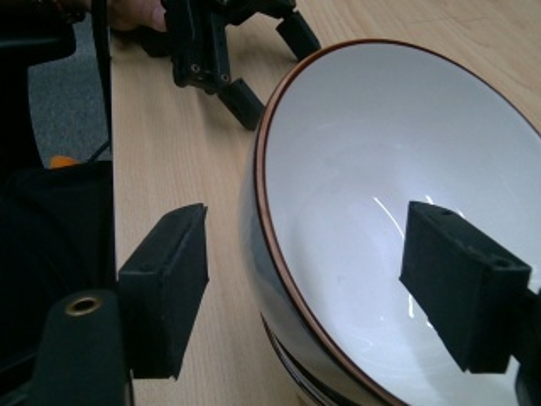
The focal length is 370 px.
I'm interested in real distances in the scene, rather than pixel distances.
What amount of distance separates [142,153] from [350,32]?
23.5 cm

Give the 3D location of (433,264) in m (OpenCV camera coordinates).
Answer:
(0.038, 0.014, 0.084)

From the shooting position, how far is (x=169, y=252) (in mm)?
74

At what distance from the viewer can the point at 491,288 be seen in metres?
0.067

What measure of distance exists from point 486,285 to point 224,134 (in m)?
0.234

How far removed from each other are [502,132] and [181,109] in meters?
0.228

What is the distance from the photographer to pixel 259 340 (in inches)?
7.59

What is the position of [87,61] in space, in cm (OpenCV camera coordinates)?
(-66.4, -51.1, 133.2)

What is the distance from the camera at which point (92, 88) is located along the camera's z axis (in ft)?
4.100

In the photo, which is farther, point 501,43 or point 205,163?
point 501,43

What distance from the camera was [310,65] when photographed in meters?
0.118

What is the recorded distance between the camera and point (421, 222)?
89mm

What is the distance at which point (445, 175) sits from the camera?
14.8 centimetres

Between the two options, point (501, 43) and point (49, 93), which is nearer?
point (501, 43)

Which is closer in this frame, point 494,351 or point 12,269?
point 494,351

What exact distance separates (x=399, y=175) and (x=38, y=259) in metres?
0.250

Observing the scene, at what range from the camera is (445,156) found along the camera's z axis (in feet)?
0.483
